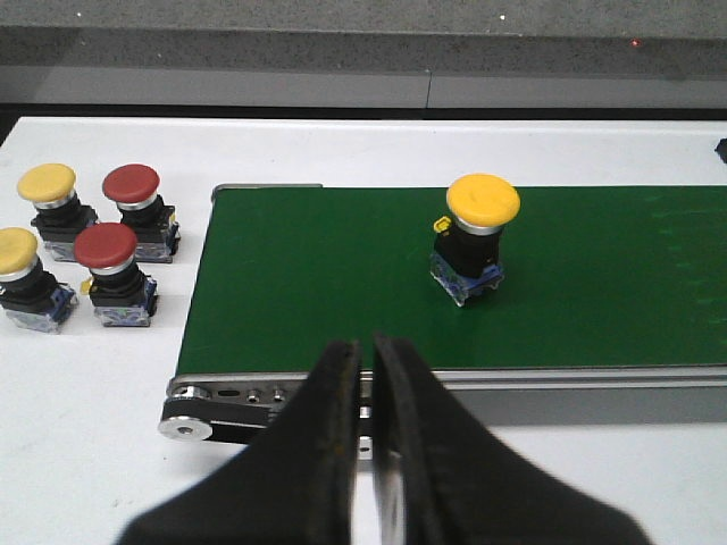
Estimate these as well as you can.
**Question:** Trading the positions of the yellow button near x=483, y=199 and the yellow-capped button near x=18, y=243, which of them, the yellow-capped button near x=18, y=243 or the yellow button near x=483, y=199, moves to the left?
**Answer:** the yellow button

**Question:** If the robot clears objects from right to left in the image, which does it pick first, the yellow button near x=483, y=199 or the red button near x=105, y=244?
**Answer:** the yellow button

